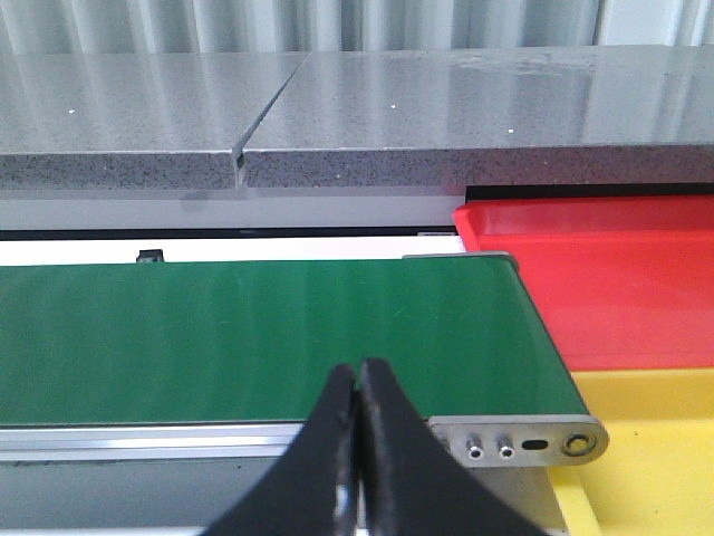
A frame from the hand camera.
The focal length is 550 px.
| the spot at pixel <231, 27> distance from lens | 107 cm. |
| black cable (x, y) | No black cable in this image. |
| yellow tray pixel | <659, 446> |
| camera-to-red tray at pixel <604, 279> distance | 48 cm. |
